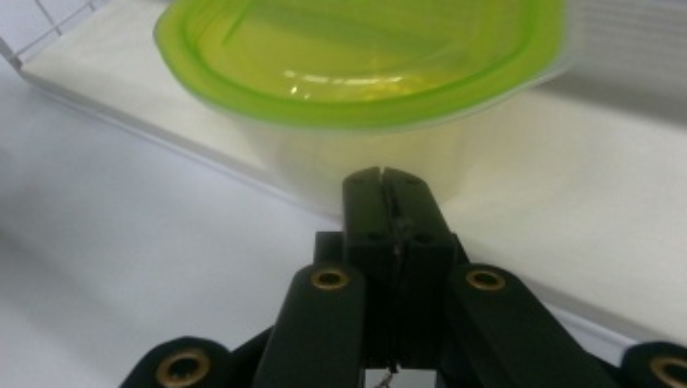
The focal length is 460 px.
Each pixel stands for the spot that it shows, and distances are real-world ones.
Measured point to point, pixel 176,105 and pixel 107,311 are 9 centimeters apart.
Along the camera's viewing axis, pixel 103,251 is 17 centimeters out.
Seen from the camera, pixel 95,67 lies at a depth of 22 centimeters.
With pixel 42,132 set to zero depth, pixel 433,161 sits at -5 centimeters.
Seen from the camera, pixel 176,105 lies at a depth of 20 centimeters.
